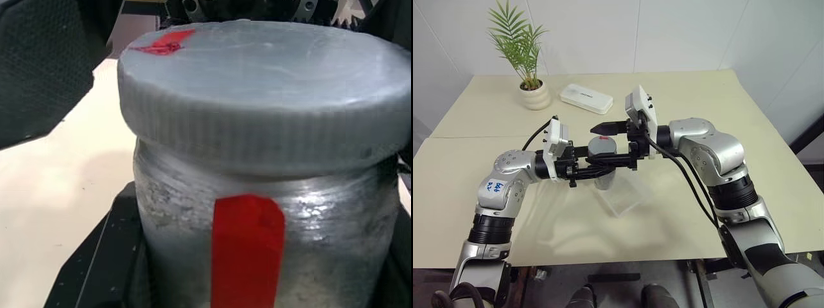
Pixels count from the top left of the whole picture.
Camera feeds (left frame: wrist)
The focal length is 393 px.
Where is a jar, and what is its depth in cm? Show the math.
Position in the image: (269, 298)
Edges: (140, 208), (397, 208)
Size in pixels = 397 - 140 = 257 px
Real size ≈ 4.2 cm
Depth = focal length · real size / size in pixels = 393 · 4.2 / 257 = 6.4 cm
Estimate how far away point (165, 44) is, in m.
0.066
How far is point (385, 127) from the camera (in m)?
0.053
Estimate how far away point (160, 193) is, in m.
0.060
